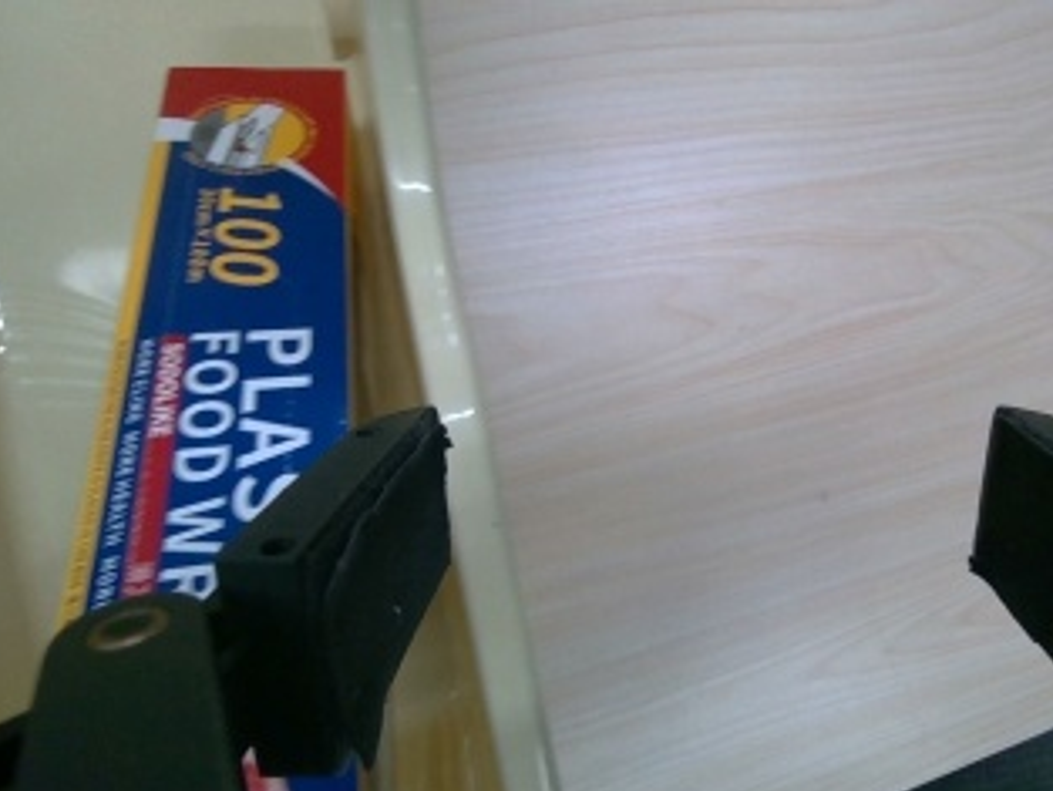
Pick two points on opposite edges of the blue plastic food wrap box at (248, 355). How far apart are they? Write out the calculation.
Real span ≈ 5.2 cm
Opposite edges: (118, 330), (349, 375)
Span in the image = sqrt((349 - 118)^2 + (375 - 330)^2) = 235 px
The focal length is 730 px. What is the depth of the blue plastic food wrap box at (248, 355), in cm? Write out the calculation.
Depth = focal length * real span / span in the image = 730 * 5.2 / 235 = 16.2 cm
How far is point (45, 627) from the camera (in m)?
0.248
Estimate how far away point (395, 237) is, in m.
0.150
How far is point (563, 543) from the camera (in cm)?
30.2
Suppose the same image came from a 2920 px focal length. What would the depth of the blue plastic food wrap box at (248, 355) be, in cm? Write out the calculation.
Depth = focal length * real span / span in the image = 2920 * 5.2 / 235 = 64.6 cm
